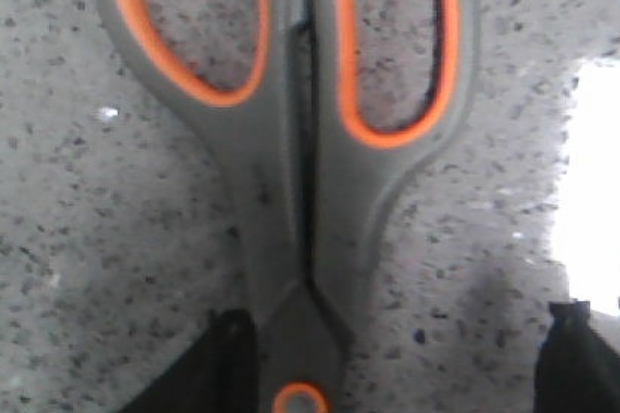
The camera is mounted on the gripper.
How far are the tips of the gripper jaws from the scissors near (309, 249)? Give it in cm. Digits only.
3.9
